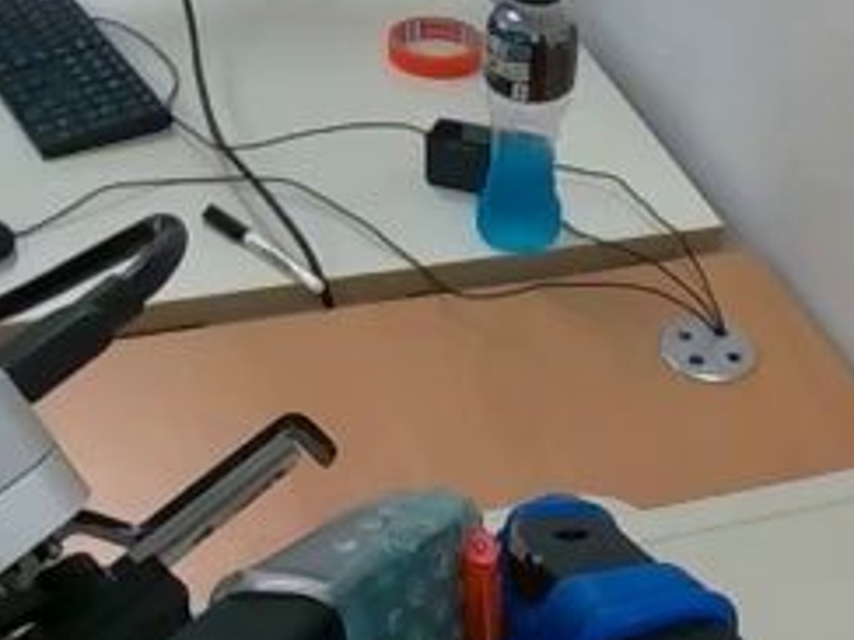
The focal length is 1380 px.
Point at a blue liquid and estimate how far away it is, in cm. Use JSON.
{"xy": [519, 211], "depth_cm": 109.6}
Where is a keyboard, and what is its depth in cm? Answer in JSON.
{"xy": [78, 96], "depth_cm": 116.6}
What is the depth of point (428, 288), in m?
1.073
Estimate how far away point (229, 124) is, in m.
1.183
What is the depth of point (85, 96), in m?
1.167
